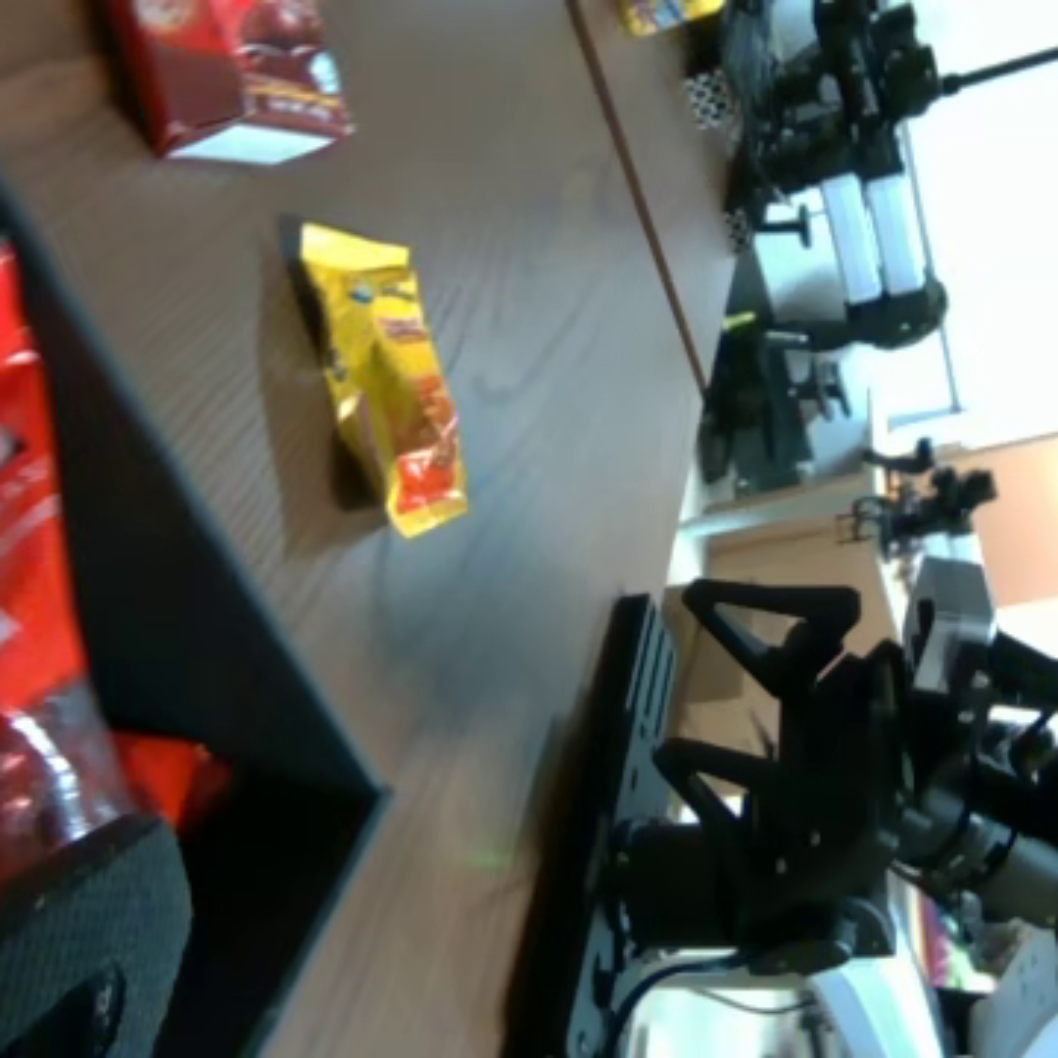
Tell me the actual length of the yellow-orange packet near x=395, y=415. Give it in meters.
It's about 0.122 m long.
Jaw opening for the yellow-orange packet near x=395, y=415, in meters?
I'd estimate 0.044 m.
